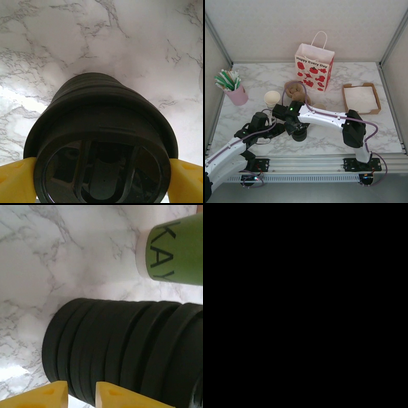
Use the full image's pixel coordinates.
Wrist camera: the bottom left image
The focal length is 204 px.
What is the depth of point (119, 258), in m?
0.221
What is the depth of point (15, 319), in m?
0.142
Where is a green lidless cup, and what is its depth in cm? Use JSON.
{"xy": [190, 248], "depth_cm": 19.5}
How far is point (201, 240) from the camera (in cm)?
18.7
